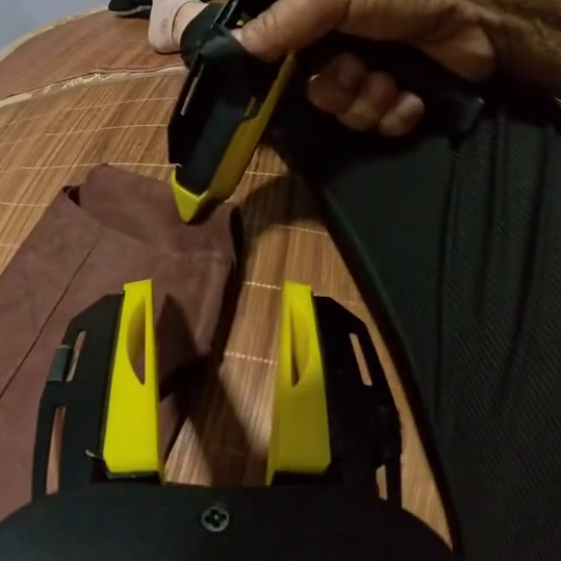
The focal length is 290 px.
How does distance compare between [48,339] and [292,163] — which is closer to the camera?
[48,339]

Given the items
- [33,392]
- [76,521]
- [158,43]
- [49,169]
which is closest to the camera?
[76,521]

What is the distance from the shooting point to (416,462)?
19.3 centimetres

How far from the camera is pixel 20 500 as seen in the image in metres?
0.122

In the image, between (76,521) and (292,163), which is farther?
(292,163)

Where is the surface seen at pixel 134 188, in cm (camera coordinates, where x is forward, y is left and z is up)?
(25.5, 13.8, 9.2)

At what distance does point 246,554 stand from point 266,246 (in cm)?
22.9

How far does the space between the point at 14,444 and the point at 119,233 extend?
0.204 metres

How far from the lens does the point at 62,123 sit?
1.120 ft

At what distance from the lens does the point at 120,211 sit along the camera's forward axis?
241 millimetres

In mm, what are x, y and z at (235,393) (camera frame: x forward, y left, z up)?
(197, 29, -80)

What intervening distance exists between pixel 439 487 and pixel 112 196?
387mm

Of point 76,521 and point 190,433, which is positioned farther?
point 190,433

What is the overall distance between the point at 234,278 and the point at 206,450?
5.25 inches

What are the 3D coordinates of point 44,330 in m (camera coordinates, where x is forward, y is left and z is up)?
(0.186, 0.191, -0.041)

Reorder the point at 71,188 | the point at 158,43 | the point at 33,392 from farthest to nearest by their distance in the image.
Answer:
the point at 158,43, the point at 71,188, the point at 33,392

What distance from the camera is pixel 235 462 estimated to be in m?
0.175

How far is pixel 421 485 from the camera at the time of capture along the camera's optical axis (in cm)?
18.4

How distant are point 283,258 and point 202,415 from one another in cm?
14.0

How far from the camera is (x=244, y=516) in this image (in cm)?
4.4

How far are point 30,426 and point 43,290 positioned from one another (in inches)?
4.64

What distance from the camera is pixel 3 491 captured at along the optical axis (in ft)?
0.397

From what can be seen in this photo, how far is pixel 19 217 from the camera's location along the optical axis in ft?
0.860
